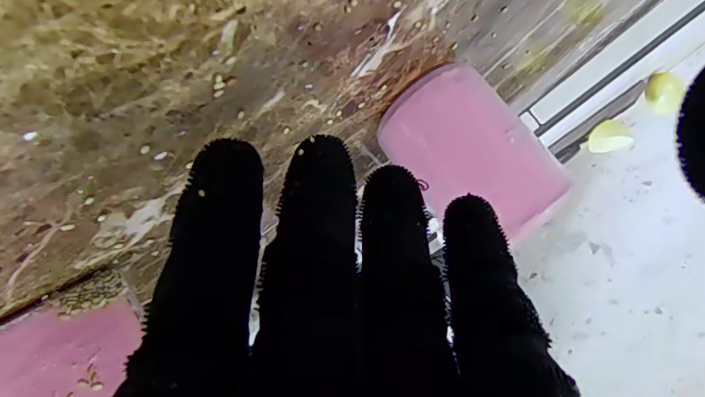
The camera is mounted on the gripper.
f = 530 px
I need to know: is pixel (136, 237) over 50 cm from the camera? No
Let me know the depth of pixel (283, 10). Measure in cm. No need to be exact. Approx. 13 cm
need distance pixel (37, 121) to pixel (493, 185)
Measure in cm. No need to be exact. Approx. 16 cm
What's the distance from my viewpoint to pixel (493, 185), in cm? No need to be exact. Approx. 21 cm
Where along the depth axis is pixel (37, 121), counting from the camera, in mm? Approx. 115 mm
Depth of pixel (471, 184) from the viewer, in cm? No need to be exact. Approx. 22 cm
